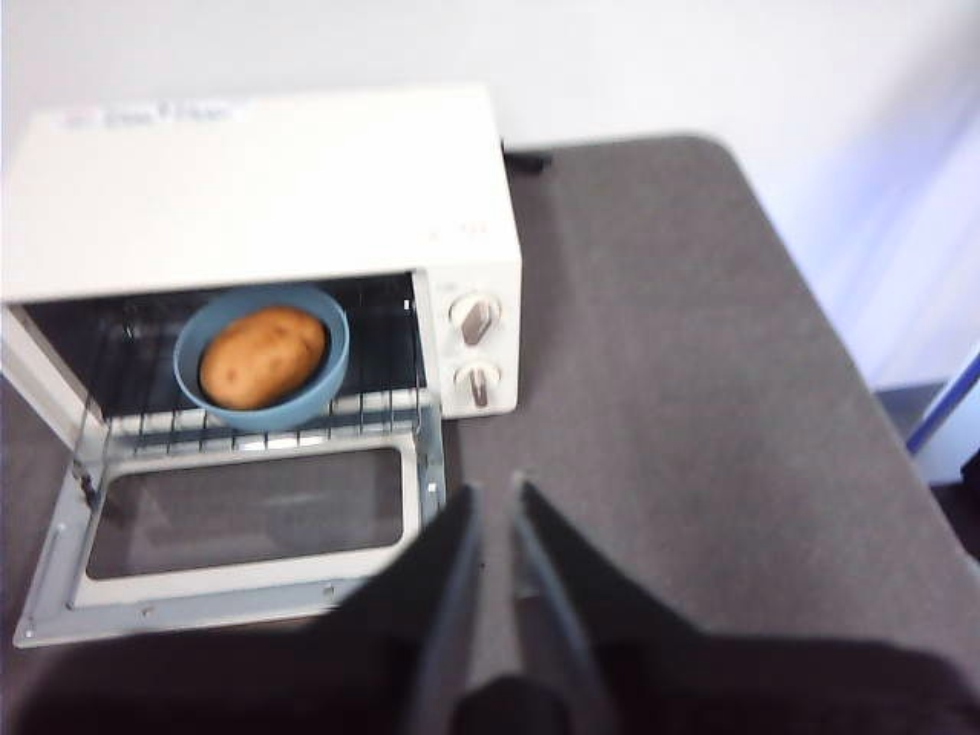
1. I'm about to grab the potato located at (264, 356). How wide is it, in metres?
0.063
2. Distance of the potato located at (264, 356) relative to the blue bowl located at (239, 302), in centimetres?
5.2
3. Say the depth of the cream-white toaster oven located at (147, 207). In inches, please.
18.5
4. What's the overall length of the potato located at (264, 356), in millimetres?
93
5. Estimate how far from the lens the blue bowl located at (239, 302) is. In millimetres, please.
512
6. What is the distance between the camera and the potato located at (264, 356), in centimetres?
49.0
